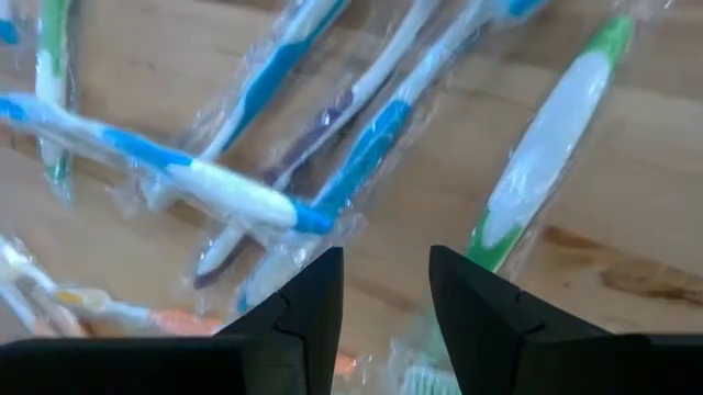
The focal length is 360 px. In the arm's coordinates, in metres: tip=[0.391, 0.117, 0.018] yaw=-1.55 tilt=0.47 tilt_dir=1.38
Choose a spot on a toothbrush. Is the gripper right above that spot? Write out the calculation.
Toothbrush: pixel (335, 115)
Going straight down, the gripper lands at: (414, 235)
Offset right in the picture ≈ -0.030 m
Offset up in the picture ≈ 0.042 m
Picture right, in the arm's axes = (cos(yaw), sin(yaw)) = (cos(-1.55), sin(-1.55)) = (0.021, -1.000)
Picture up, in the arm's axes = (-sin(yaw), cos(yaw)) = (1.000, 0.021)
Move = offset right × picture right + offset up × picture up = -0.030 × (0.021, -1.000) + 0.042 × (1.000, 0.021) = (0.041, 0.031) m
Goal = tip + move = (0.391, 0.117) + (0.041, 0.031) = (0.432, 0.148) m
Distance to move = √(0.041² + 0.031²) = 0.051 m
Lined up (within 0.02 m)? 0.051 ≥ 0.02, so no
